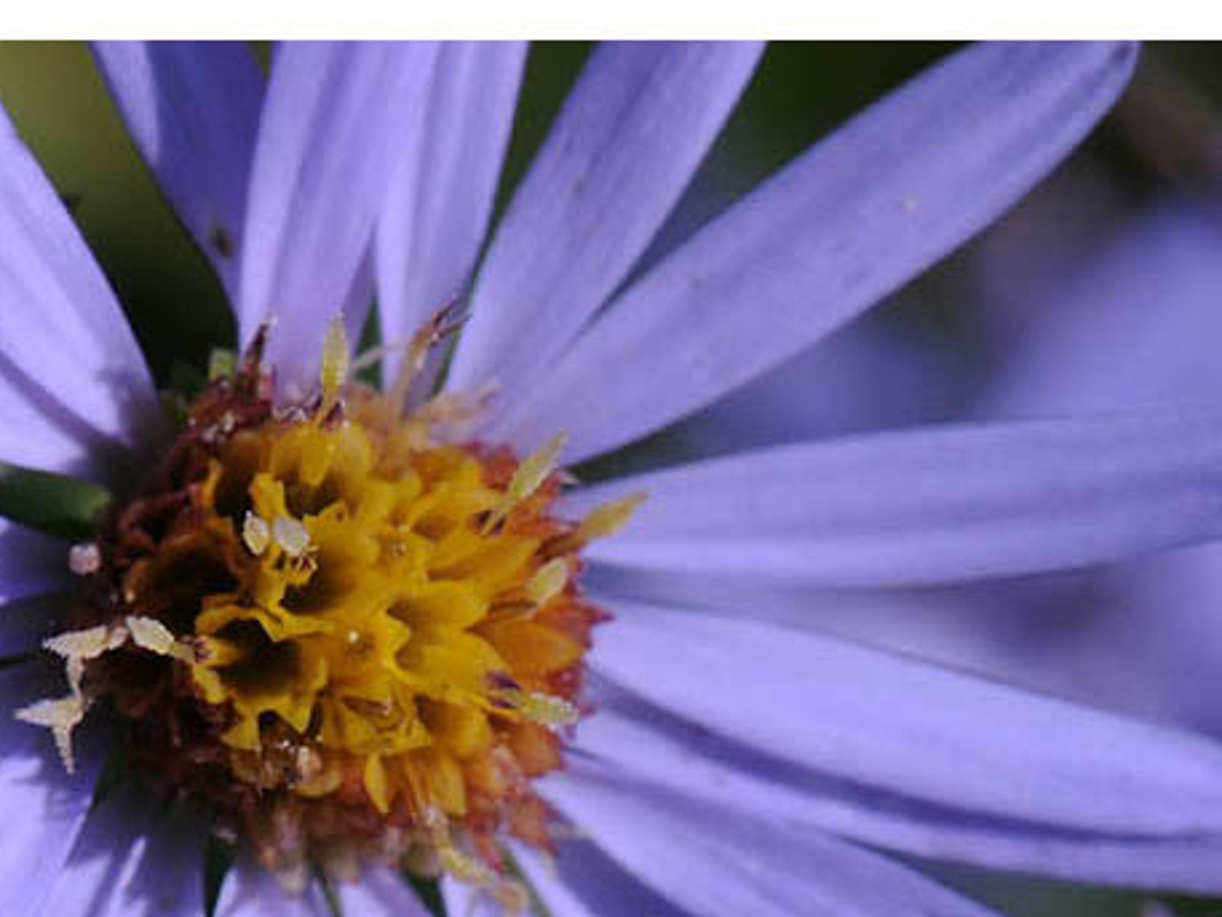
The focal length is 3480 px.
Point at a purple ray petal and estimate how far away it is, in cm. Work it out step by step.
Location: (824, 241)
Edges: (509, 439), (1129, 49)
Size in pixels = √((1129 − 509)² + (439 − 49)²) = 732 px
Physical size ≈ 1.2 cm
Distance from the camera = focal length × physical size ÷ size in pixels = 3480 × 1.2 ÷ 732 = 5.7 cm
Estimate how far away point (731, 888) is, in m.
0.057
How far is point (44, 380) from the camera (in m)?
0.053
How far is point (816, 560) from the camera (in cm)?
5.7
